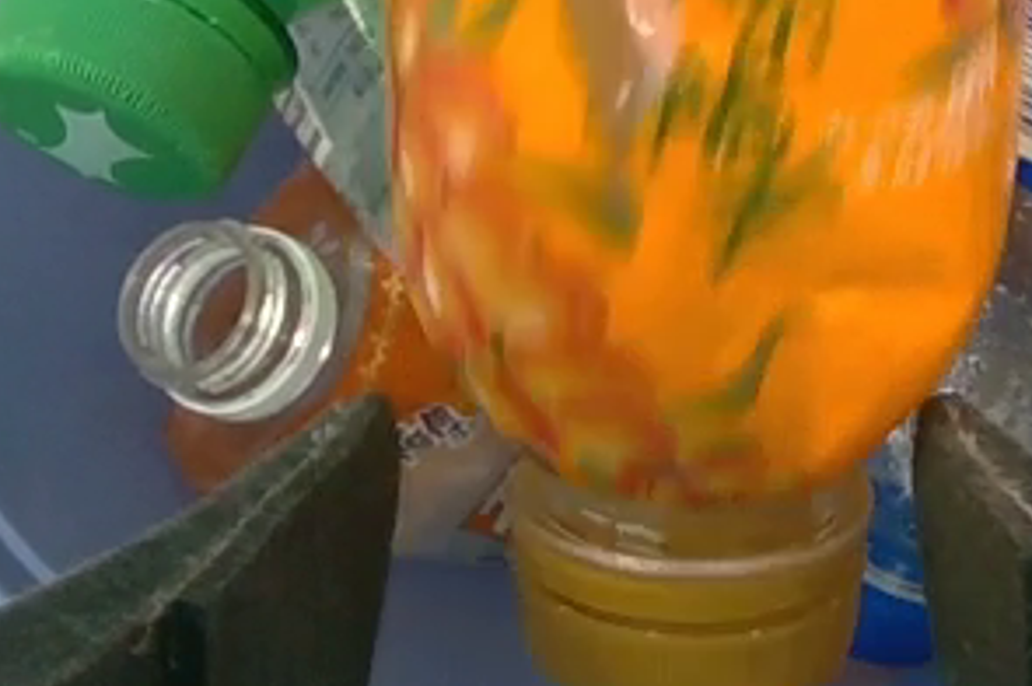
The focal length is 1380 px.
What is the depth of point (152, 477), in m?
0.21
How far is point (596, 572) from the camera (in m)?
0.13
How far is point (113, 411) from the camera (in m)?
0.22
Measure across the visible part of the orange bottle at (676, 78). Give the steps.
Actual span ≈ 5.6 cm
Edges: (390, 78), (1019, 78)
Span in the image = 1019 - 390 = 629 px
